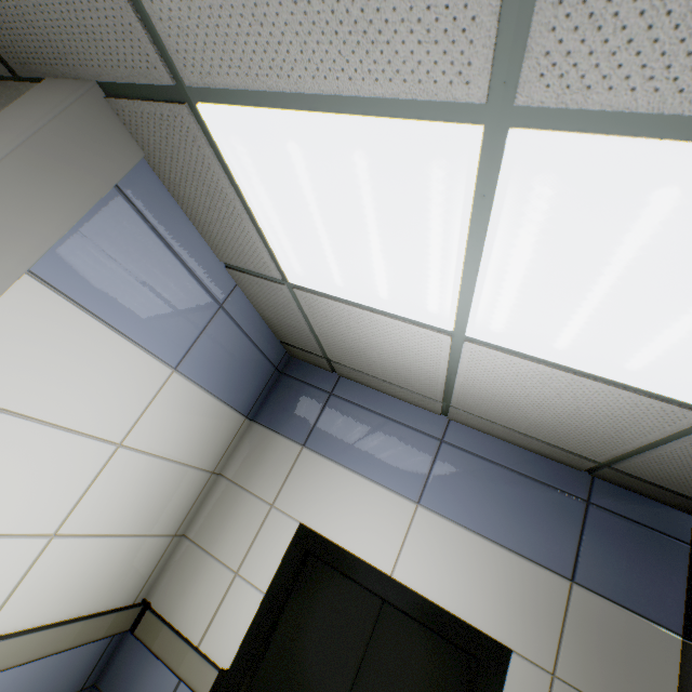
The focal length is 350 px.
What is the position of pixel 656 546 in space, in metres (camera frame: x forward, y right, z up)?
(2.14, 1.92, -1.24)

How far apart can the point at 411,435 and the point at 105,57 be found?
2.66 metres

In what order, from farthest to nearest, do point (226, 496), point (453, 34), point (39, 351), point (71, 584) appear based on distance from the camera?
point (226, 496) → point (71, 584) → point (39, 351) → point (453, 34)

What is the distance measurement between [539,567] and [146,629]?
8.83 ft

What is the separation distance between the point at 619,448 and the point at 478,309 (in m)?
1.25

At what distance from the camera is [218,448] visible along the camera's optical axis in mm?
2775

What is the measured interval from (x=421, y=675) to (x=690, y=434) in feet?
6.77

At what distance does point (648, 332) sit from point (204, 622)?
10.0 feet

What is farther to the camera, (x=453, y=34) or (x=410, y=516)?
(x=410, y=516)

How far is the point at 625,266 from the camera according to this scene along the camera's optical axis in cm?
95

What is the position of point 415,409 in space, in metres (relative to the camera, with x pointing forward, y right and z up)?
(2.84, 0.57, -0.52)

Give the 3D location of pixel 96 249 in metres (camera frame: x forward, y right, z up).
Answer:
(1.52, -1.10, 0.43)

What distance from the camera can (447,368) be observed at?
1996 mm

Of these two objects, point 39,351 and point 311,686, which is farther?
point 311,686

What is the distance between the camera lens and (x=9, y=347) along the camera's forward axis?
1.36 meters

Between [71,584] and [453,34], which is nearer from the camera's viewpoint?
[453,34]

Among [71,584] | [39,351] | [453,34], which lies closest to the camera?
[453,34]

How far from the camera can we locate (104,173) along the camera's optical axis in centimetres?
143

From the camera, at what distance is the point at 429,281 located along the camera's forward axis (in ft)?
4.57

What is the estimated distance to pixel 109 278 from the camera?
63.4 inches

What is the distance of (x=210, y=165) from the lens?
55.3 inches

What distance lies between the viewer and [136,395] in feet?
6.37

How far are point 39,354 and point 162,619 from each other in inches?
83.3
